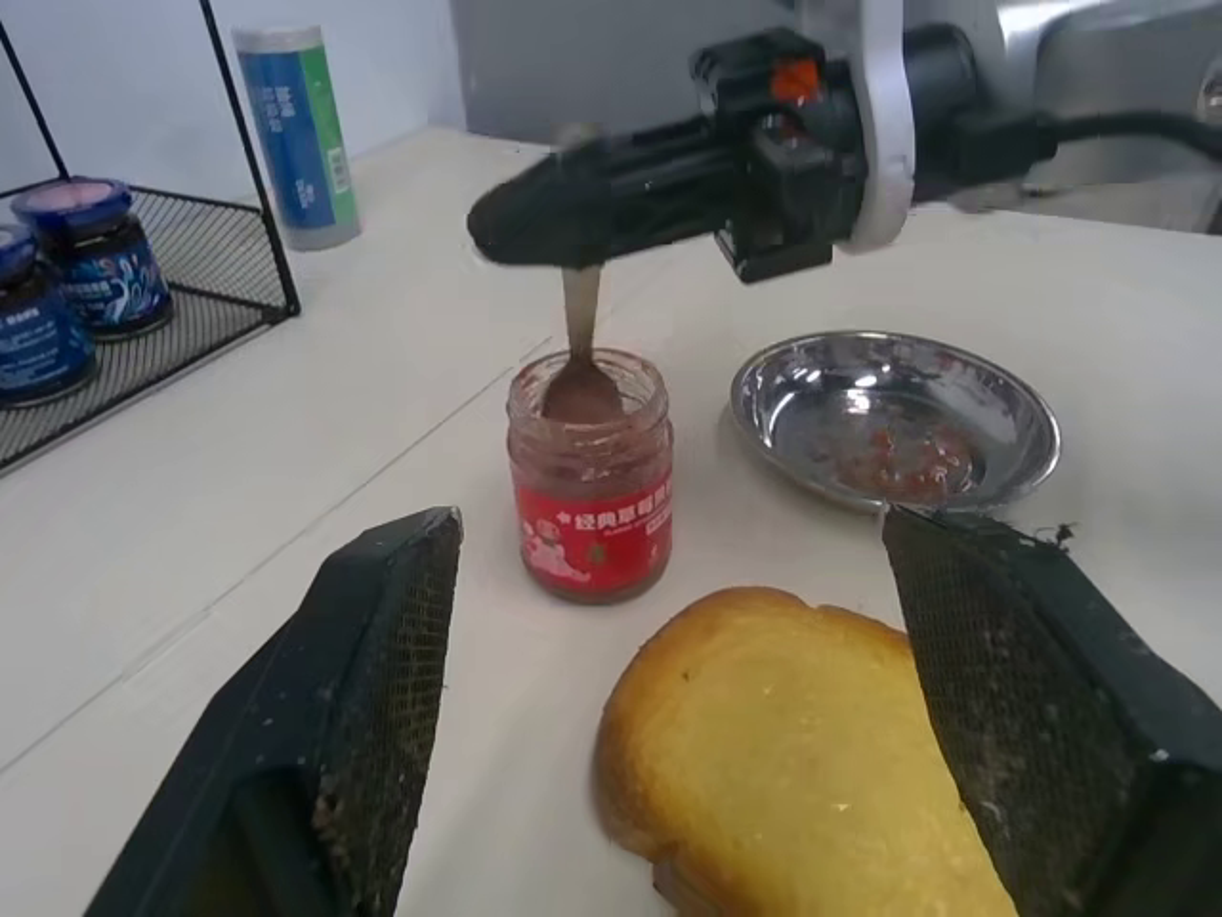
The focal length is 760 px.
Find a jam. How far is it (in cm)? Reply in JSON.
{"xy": [583, 407], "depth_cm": 24.7}
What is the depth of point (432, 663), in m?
0.09
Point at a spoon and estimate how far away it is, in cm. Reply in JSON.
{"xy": [579, 319], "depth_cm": 24.5}
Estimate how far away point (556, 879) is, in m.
0.20
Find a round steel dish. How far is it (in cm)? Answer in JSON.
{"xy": [898, 411], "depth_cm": 36.0}
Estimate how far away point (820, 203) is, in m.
0.19
